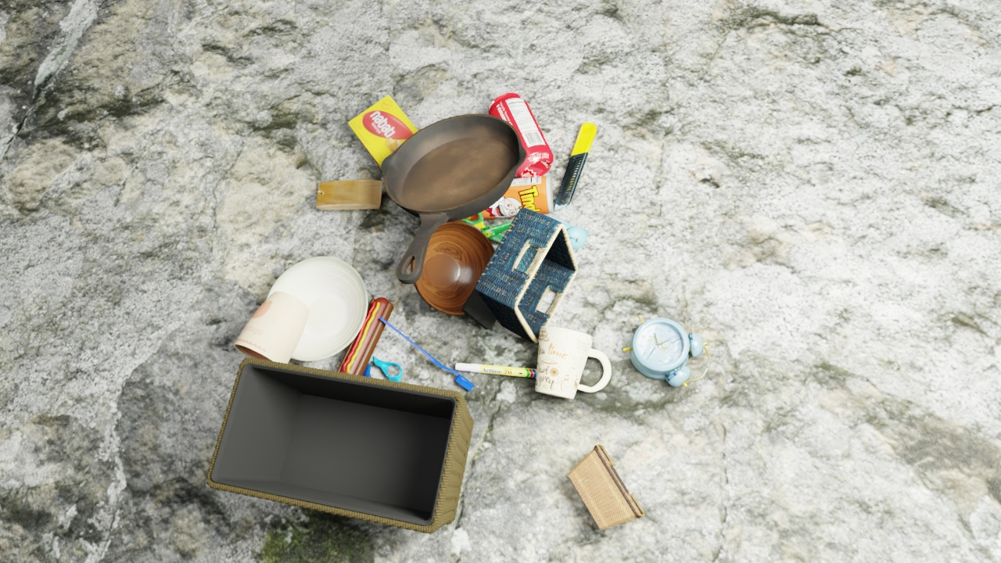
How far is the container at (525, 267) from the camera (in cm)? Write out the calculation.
Opposite edges: (561, 222), (501, 325)
Real span ≈ 17.8 cm
Apparent span = sqrt((561 - 501)^2 + (325 - 222)^2) = 119 px
Focal length ≈ 720 px
Depth = focal length * real span / apparent span = 720 * 17.8 / 119 = 107.7 cm
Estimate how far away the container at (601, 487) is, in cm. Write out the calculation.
Opposite edges: (595, 445), (641, 517)
Real span ≈ 12.1 cm
Apparent span = sqrt((641 - 595)^2 + (517 - 445)^2) = 85 px
Depth = focal length * real span / apparent span = 720 * 12.1 / 85 = 102.5 cm
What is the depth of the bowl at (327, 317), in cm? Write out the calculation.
Opposite edges: (304, 260), (340, 351)
Real span ≈ 16.2 cm
Apparent span = sqrt((340 - 304)^2 + (351 - 260)^2) = 98 px
Depth = focal length * real span / apparent span = 720 * 16.2 / 98 = 119.0 cm
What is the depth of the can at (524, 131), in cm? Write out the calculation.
Opposite edges: (503, 94), (539, 176)
Real span ≈ 15.1 cm
Apparent span = sqrt((539 - 503)^2 + (176 - 94)^2) = 90 px
Depth = focal length * real span / apparent span = 720 * 15.1 / 90 = 120.8 cm
